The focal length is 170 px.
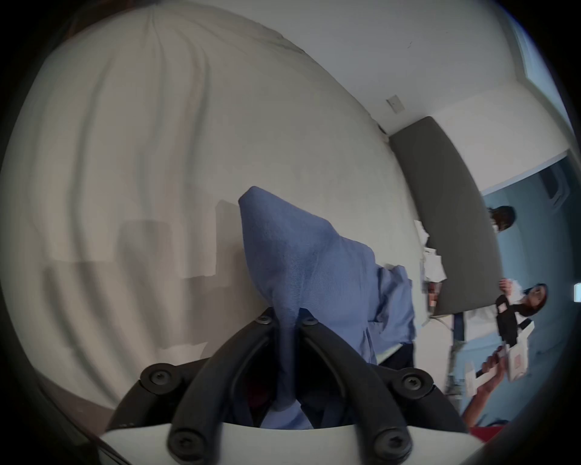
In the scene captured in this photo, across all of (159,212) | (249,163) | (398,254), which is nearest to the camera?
(159,212)

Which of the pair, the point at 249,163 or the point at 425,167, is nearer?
the point at 249,163

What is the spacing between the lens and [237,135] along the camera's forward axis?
0.636 feet

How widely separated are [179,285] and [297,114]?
36.3 centimetres

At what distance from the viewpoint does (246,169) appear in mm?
190

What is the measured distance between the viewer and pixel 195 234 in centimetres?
13.6

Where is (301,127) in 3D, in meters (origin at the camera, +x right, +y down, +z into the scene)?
(0.022, -0.210, 0.301)

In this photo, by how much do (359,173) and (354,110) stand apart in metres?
0.644

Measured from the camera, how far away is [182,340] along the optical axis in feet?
0.335

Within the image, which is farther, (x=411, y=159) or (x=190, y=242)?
(x=411, y=159)

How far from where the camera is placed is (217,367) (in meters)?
0.048

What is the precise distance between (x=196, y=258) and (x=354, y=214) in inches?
11.31

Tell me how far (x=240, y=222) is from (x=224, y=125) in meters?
0.134

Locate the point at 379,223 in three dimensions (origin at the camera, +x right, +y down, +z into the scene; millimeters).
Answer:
(228, -25, 405)

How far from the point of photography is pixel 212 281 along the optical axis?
13.5cm

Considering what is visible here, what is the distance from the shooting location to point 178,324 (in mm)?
106

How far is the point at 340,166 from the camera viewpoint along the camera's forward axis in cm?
34.9

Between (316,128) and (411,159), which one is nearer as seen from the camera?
(316,128)

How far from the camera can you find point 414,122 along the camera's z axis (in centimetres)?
105.9

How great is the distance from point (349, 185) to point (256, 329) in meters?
0.341

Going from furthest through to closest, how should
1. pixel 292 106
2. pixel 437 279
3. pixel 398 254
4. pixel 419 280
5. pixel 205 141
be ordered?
pixel 437 279, pixel 419 280, pixel 398 254, pixel 292 106, pixel 205 141

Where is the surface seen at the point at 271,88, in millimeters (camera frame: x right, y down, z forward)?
(-41, -308, 281)
